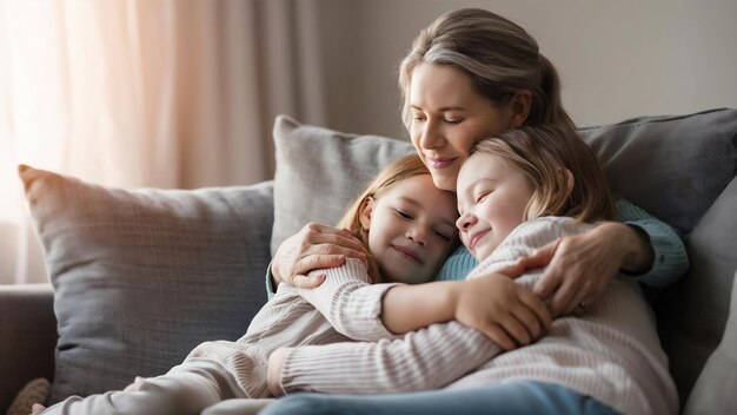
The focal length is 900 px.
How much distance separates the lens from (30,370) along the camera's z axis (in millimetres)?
1811

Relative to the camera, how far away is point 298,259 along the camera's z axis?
5.06ft

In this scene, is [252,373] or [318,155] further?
[318,155]

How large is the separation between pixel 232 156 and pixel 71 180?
937mm

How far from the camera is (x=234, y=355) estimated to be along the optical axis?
1.45m

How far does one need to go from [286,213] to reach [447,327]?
827 mm

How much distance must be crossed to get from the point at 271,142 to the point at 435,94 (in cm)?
142

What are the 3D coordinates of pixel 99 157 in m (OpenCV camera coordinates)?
(-0.74, -0.14, 2.50)

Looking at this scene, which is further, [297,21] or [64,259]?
[297,21]

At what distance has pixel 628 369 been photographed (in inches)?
43.7

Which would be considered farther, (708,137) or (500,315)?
(708,137)

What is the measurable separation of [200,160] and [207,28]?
1.31 feet

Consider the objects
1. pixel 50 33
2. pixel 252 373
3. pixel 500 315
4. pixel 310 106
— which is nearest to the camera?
pixel 500 315

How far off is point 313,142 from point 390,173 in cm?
35

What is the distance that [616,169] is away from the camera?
5.31ft

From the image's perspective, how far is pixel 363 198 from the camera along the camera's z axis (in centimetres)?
173

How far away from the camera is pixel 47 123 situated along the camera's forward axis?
237 centimetres

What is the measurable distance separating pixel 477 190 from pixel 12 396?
39.5 inches

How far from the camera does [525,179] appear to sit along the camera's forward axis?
1402mm

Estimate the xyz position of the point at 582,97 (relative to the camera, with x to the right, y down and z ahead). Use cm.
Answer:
(59, -30, 249)

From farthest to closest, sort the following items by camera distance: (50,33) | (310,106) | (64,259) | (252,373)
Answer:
(310,106)
(50,33)
(64,259)
(252,373)

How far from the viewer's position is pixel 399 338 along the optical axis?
1.24 metres

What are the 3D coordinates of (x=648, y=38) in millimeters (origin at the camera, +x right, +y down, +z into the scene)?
(730, -441, 2355)
